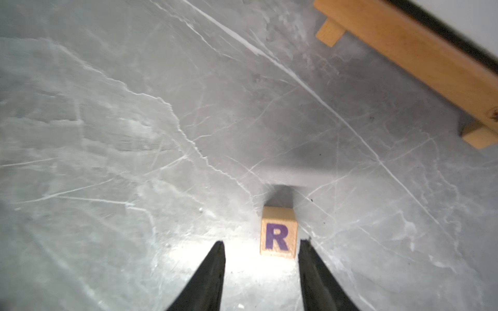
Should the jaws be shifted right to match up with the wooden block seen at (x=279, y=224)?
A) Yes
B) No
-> A
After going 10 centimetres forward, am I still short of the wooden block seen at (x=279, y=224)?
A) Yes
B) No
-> B
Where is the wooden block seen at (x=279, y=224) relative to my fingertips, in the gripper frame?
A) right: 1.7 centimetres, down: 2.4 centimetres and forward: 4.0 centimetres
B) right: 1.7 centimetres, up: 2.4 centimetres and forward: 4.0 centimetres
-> A
